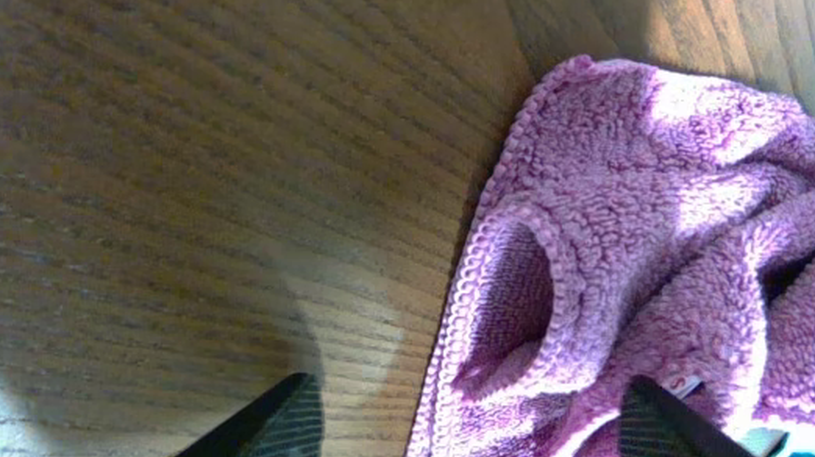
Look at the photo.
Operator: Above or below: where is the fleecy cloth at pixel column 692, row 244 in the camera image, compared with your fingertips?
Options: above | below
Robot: above
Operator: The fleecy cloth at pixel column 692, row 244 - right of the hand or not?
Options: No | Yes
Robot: Yes
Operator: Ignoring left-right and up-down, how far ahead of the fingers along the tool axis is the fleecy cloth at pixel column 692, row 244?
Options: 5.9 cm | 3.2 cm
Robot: 3.2 cm
